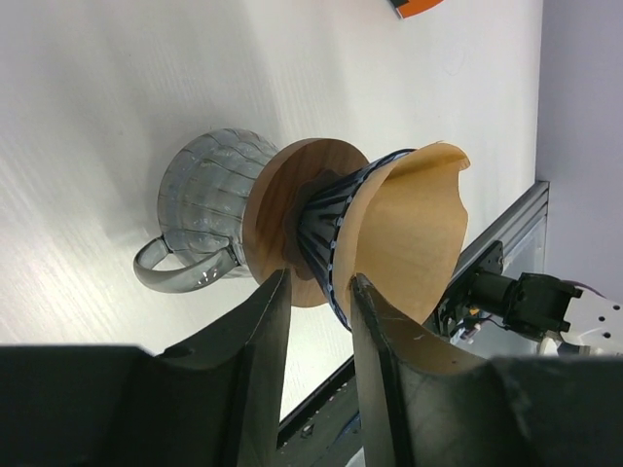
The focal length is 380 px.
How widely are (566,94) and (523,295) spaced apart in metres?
0.380

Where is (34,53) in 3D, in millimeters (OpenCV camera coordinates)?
(-148, -95, 197)

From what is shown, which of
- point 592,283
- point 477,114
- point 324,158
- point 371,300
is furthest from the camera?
point 592,283

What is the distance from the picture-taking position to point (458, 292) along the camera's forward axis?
581mm

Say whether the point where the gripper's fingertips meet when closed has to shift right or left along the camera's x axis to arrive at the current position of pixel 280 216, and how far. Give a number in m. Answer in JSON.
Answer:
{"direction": "left", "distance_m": 0.019}

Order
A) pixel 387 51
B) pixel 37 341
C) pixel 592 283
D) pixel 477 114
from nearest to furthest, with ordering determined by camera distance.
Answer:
pixel 37 341 → pixel 387 51 → pixel 477 114 → pixel 592 283

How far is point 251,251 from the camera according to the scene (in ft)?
0.618

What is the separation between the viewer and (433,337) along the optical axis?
0.086 m

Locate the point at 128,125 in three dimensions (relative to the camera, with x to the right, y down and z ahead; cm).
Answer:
(-11.7, -6.8, 23.5)

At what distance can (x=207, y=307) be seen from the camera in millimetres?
304

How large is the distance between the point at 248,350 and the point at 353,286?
2.60 inches

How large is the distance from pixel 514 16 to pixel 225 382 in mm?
639

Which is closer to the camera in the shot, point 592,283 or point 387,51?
point 387,51

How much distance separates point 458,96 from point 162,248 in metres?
0.405

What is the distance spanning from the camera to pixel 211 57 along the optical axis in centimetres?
26.0

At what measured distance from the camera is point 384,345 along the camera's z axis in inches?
3.10

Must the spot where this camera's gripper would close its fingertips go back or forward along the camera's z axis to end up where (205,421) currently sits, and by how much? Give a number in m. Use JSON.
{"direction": "back", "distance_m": 0.093}

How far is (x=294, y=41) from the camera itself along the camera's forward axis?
0.300 metres

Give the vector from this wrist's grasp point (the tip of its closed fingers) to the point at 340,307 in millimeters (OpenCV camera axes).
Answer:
(9, 10, 3)

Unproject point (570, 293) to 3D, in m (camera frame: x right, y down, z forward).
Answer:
(0.329, 0.077, 0.487)

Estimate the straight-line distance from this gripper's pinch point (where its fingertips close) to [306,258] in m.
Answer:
0.051

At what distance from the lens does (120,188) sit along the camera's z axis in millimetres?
240

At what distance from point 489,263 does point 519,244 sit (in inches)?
5.48

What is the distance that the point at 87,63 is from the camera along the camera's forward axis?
0.213m

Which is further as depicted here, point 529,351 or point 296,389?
point 529,351

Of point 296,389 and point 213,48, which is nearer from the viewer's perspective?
point 213,48

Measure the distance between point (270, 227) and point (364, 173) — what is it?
0.058 m
